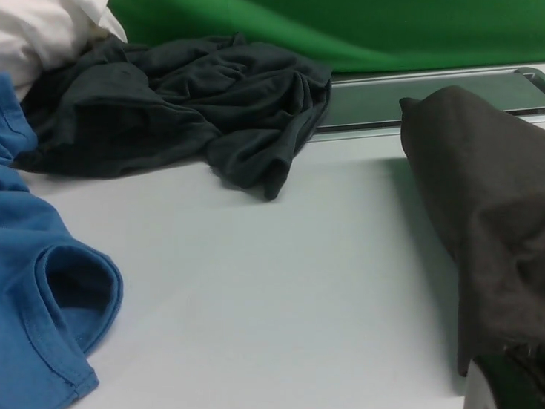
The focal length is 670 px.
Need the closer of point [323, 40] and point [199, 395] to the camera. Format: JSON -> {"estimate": "point [199, 395]"}
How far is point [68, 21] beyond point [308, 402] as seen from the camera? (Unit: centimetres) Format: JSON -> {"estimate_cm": 21.1}
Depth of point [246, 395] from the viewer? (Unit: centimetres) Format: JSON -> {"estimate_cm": 31.5}
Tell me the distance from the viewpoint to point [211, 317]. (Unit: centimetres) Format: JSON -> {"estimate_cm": 36.4}
